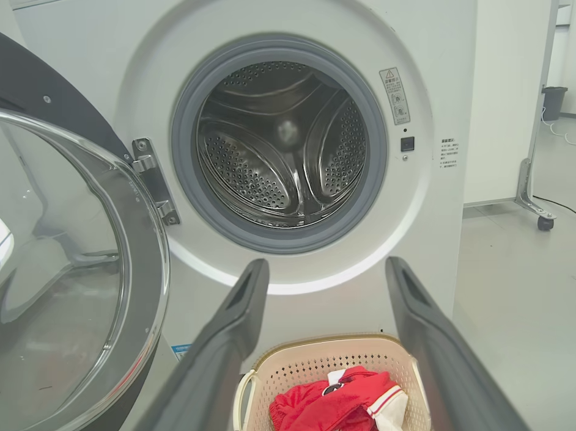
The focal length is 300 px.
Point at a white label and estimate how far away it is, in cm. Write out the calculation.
Pixel: (391, 77)
Opposite edges: (388, 69), (404, 123)
Size in the image = sqrt((404 - 388)**2 + (123 - 69)**2) = 56 px
Physical size ~ 8.0 cm
Depth = focal length * physical size / size in the image = 300 * 8.0 / 56 = 42.9 cm
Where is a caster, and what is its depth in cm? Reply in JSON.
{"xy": [545, 221], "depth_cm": 107.1}
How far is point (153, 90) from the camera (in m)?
0.407
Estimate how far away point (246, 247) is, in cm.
53.3
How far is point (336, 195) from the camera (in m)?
0.508
